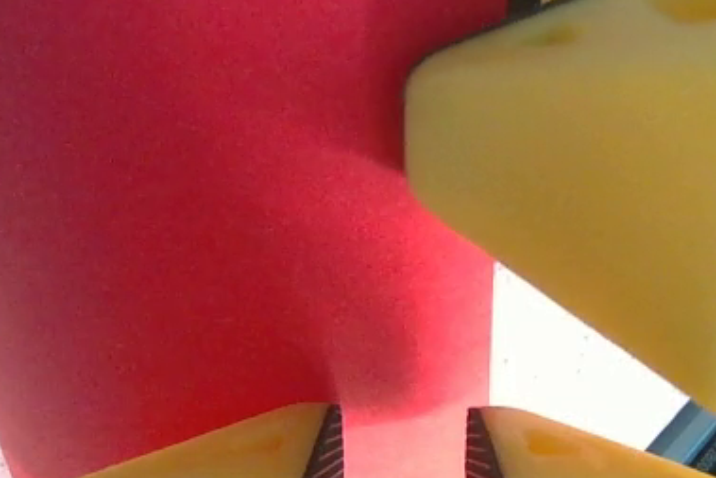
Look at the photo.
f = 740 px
Lining my fingers up with the paper near [170, 0] takes a sideways move of 2 cm to the left.
To line the gripper up with the paper near [170, 0] in its own frame, it must move 6 cm up.
